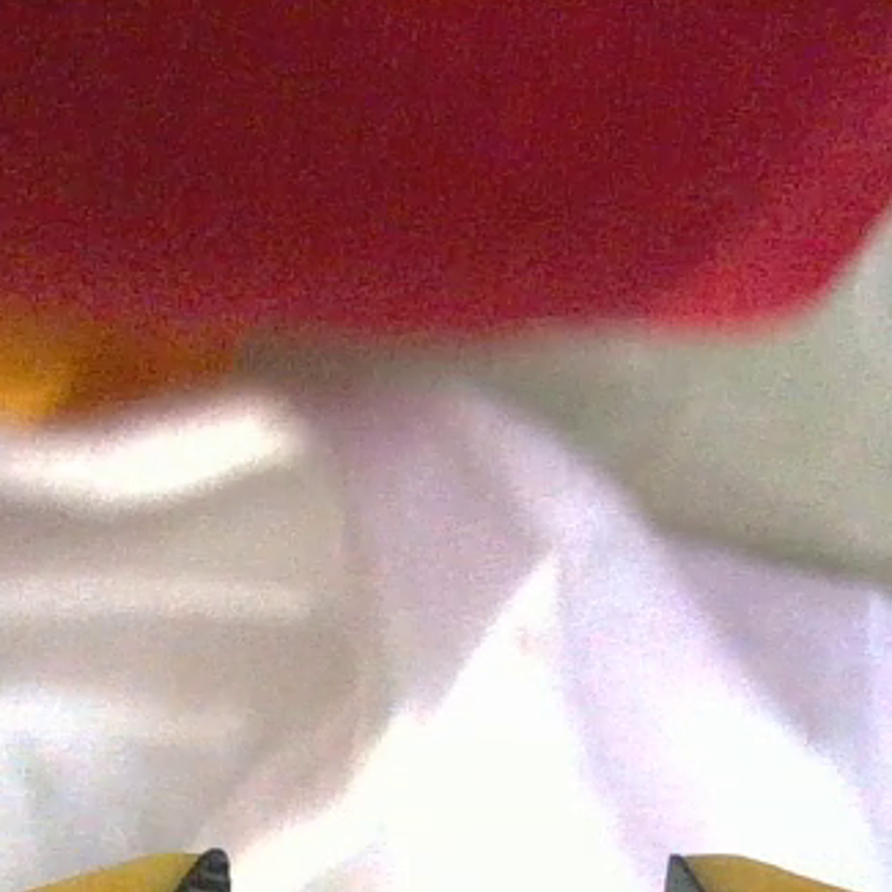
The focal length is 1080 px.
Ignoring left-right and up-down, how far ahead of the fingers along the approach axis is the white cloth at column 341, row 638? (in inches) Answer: Roughly 1.8 inches ahead of the tips.
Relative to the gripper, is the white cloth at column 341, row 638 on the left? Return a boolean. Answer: true
